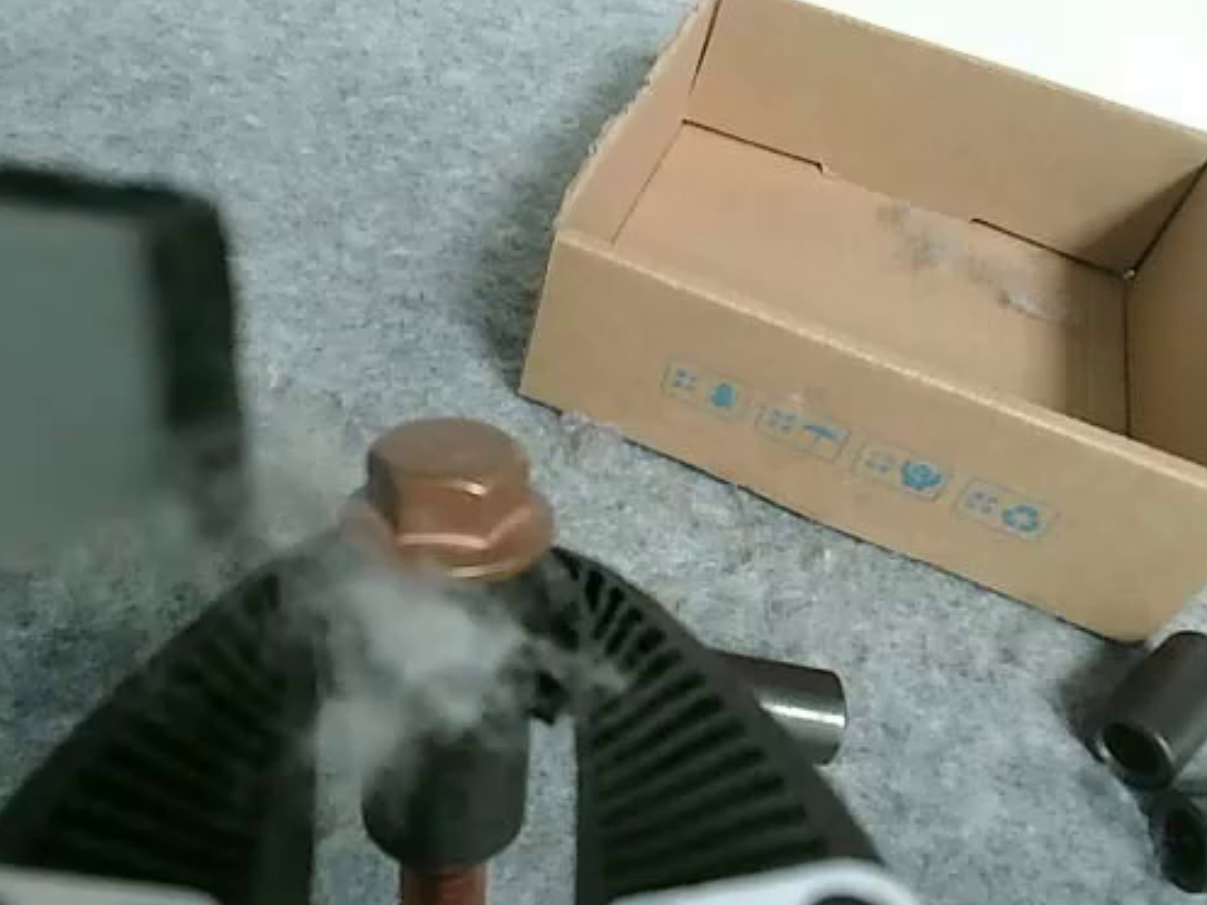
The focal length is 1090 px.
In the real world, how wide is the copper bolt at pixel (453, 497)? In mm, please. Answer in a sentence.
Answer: Measured across, the copper bolt at pixel (453, 497) comes to 14 mm.
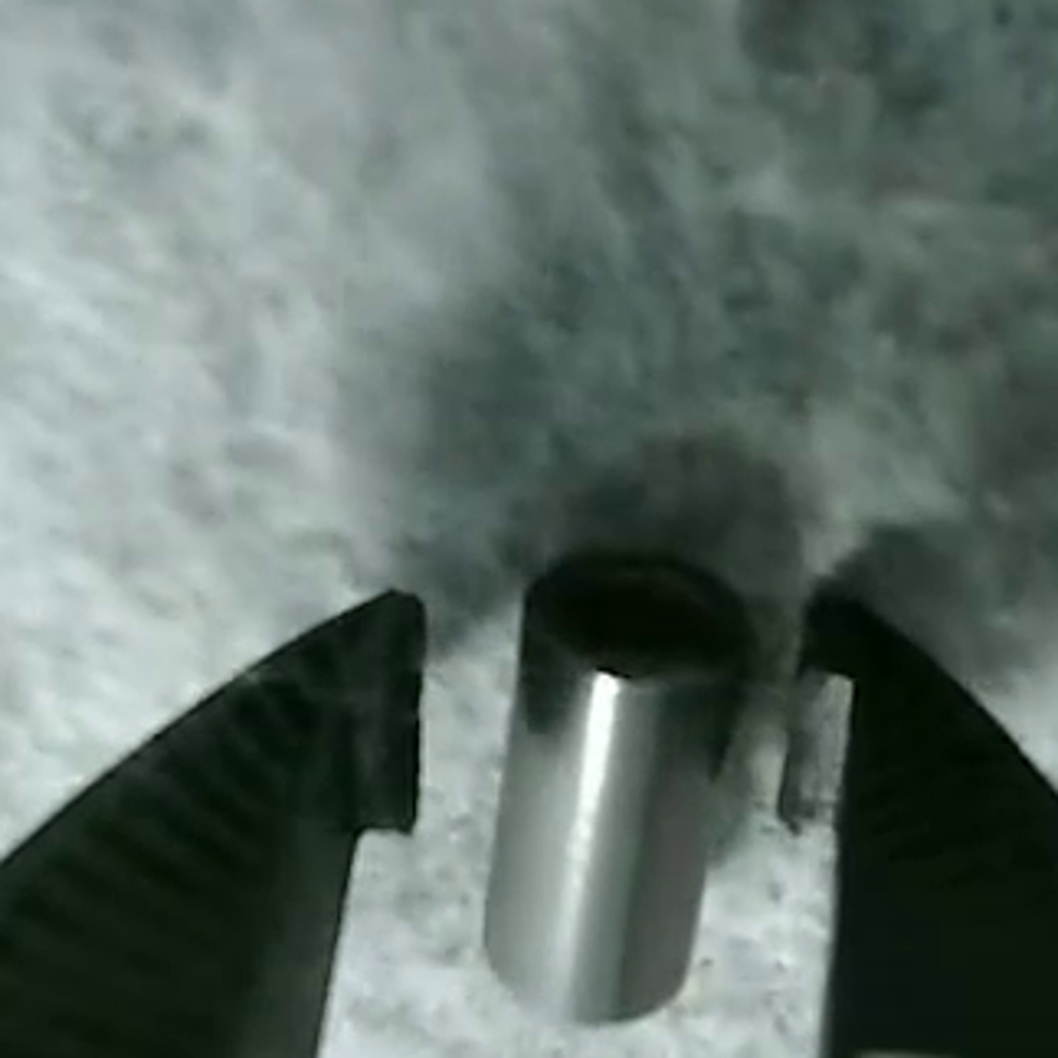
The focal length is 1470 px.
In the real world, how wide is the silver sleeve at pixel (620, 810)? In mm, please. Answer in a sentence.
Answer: Measured across, the silver sleeve at pixel (620, 810) comes to 17 mm.
